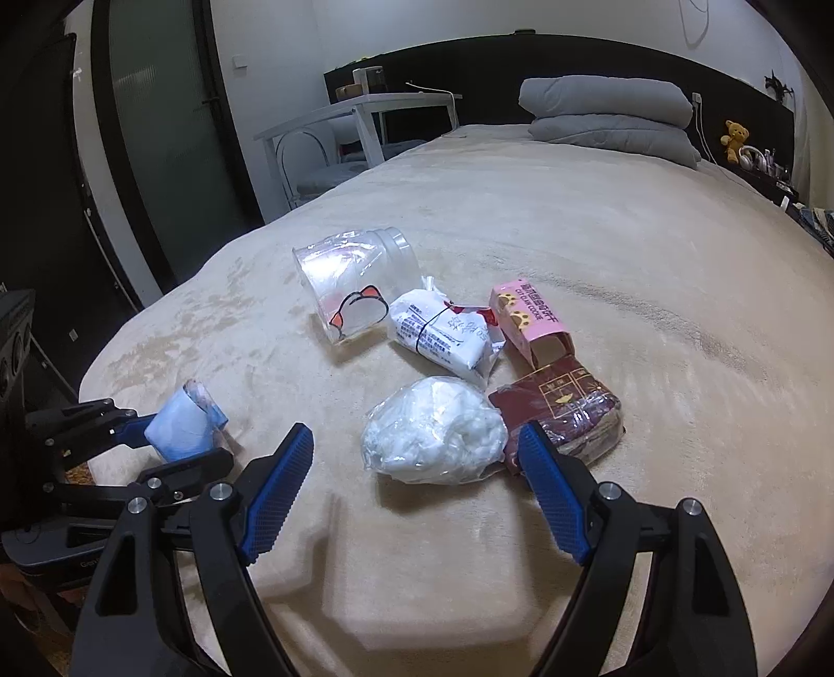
Depth to the pink cookie box, please.
[1] 6.3 inches
[2] 11.2 inches
[3] 3.5 inches
=> 1
How wide is the white plastic bag at <438, 431>, so I know how far to open the claw?
[1] 4.5 inches
[2] 2.3 inches
[3] 0.6 inches
[4] 1.2 inches
=> 2
Quick one: depth of the white plastic bag at <438, 431>?
[1] 4.6 inches
[2] 9.0 inches
=> 1
